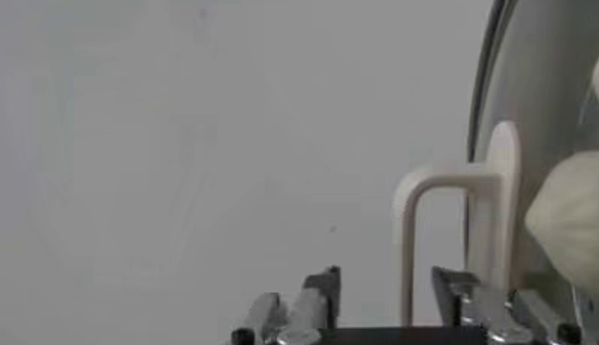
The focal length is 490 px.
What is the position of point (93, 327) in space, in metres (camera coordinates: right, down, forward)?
(-0.224, 0.170, 0.576)

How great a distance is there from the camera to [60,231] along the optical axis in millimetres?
568

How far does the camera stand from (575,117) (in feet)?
0.882

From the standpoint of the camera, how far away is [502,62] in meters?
0.274

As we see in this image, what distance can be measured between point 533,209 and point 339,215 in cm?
27.5

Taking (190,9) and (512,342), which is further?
(190,9)

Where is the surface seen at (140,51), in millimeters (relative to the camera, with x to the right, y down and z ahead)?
(-163, -125, 532)

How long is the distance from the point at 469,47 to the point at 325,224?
23.8 centimetres

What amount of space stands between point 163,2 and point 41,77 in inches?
6.01

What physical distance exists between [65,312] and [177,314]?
0.124 metres

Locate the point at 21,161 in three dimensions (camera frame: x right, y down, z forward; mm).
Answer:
(-292, -12, 564)

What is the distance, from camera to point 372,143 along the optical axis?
51.2 cm

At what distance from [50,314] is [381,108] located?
0.426 m

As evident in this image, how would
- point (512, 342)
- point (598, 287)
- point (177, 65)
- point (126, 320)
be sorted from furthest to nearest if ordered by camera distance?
point (126, 320) > point (177, 65) > point (598, 287) > point (512, 342)

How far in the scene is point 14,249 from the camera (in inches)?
22.71

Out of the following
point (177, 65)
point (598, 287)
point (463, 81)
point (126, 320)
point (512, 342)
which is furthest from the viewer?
point (126, 320)

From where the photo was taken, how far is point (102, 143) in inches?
21.66

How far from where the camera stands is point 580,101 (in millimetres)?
265

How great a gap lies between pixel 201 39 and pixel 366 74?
6.81 inches

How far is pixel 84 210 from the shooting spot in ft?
1.843

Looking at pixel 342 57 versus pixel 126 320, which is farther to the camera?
pixel 126 320

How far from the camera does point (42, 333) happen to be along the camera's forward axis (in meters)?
0.584
